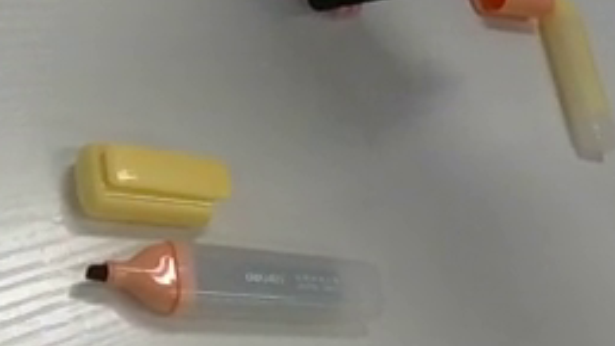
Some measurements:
Is the yellow cap @ (127, 184) narrow enough for the fingers, given they open to 0.04 m? True or false?
Answer: true
Keeping the camera still, which direction would the yellow cap @ (127, 184) have to move to be centred left-to-right in the image? Answer left or right.
Answer: right
